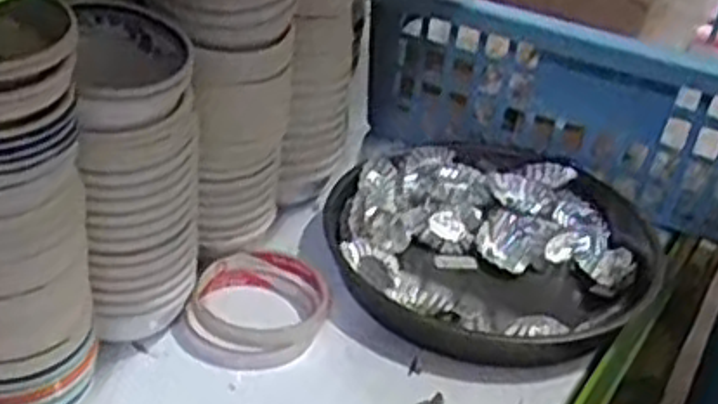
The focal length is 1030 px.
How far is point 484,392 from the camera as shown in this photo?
1.985 ft

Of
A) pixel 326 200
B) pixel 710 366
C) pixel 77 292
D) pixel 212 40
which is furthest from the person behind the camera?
pixel 710 366

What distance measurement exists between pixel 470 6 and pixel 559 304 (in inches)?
8.44

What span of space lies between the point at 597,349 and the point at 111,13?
1.118 ft

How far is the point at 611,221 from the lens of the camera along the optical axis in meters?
0.722

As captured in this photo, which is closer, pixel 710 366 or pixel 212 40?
pixel 212 40

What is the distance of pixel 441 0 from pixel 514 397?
0.295 m

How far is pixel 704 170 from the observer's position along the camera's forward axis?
71.9 centimetres

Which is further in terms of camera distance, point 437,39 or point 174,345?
point 437,39

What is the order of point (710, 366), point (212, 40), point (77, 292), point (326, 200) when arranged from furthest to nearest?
point (710, 366) > point (326, 200) > point (212, 40) > point (77, 292)

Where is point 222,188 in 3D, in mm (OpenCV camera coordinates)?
(-81, -8, 611)

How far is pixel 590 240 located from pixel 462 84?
155 millimetres

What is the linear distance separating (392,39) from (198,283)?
10.39 inches

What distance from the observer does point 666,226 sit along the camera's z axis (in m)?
0.759

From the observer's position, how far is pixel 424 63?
30.75 inches

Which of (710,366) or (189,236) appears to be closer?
(189,236)

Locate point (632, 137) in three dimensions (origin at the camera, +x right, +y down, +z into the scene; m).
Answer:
(0.190, -0.044, 0.740)

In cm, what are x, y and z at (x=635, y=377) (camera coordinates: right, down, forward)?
(21.9, 13.9, 83.3)

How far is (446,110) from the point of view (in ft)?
2.624

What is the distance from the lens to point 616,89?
729mm

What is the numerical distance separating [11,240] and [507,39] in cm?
40.5

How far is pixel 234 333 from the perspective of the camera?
0.609 meters

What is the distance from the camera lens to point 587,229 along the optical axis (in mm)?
717
